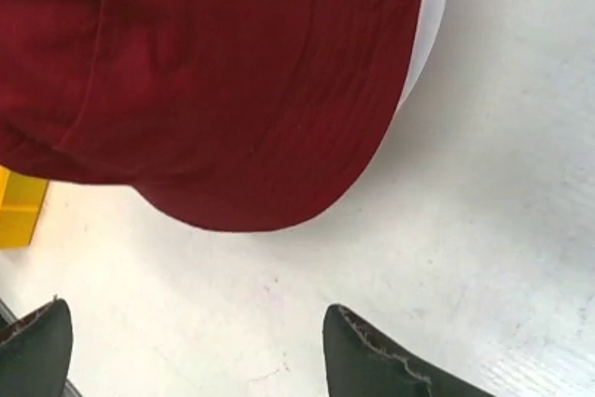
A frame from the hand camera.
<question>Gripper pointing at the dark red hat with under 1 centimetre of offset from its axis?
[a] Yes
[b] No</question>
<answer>[b]</answer>
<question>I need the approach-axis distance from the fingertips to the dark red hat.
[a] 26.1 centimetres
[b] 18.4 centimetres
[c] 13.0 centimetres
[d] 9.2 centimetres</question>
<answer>[d]</answer>
